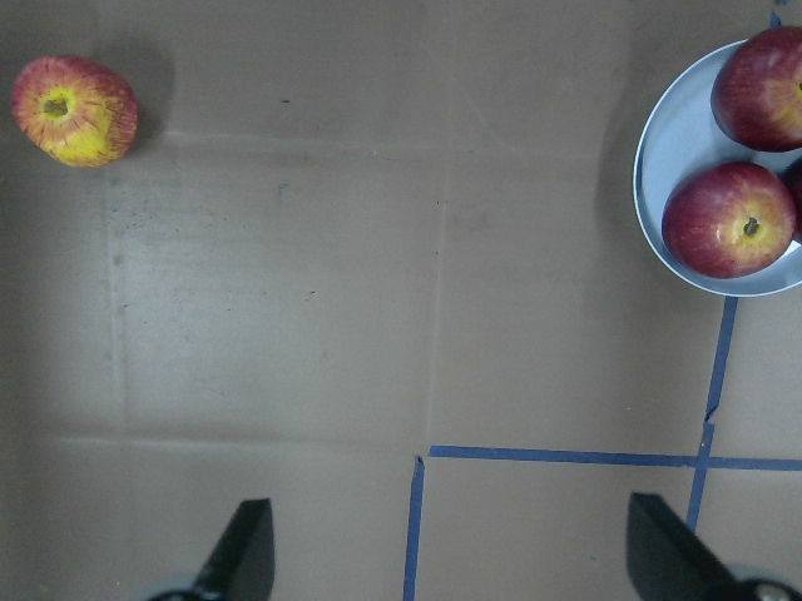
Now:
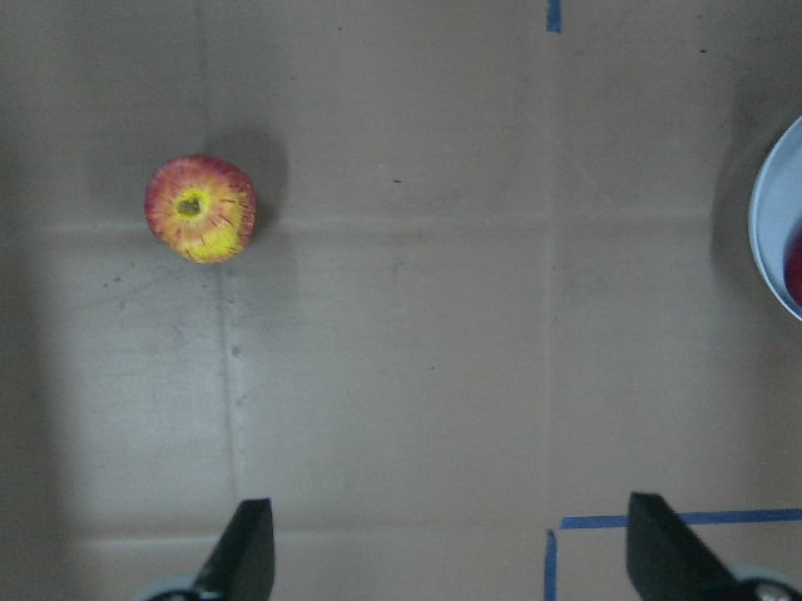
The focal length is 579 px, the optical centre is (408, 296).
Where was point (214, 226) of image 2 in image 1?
[78, 127]
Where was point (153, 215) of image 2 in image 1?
[19, 113]
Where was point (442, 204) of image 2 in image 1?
[329, 128]
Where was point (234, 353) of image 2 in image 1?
[116, 262]
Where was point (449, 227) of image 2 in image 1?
[335, 152]
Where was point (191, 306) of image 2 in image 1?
[74, 212]
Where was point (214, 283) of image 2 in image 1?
[98, 191]
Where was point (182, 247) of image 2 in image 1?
[46, 147]
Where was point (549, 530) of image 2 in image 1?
[417, 456]
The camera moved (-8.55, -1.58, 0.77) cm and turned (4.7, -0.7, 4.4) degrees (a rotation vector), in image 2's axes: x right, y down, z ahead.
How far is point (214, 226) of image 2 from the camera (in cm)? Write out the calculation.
Same point in image 1: (78, 127)
Lens distortion: small
Corrected for the turn = (78, 127) rotated by (-4.7, 0.7, -4.4) degrees = (83, 203)
Shift in x = 83 - 214 = -131 px
Pixels from centre = 83 - 408 = -325 px
Depth = (focal length · move right - pixels from centre · move ahead) / shift = (579 · (-8.55) - (-325) · 0.77) / (-131) = (-4950.45 - (-250.25)) / (-131) = -4700.2 / (-131) = 35.9 cm
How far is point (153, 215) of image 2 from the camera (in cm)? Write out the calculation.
Same point in image 1: (19, 113)
Lens distortion: small
Corrected for the turn = (19, 113) rotated by (-4.7, 0.7, -4.4) degrees = (26, 194)
Shift in x = 26 - 153 = -127 px
Pixels from centre = 26 - 408 = -382 px
Depth = (focal length · move right - pixels from centre · move ahead) / shift = (579 · (-8.55) - (-382) · 0.77) / (-127) = (-4950.45 - (-294.14)) / (-127) = -4656.31 / (-127) = 36.7 cm
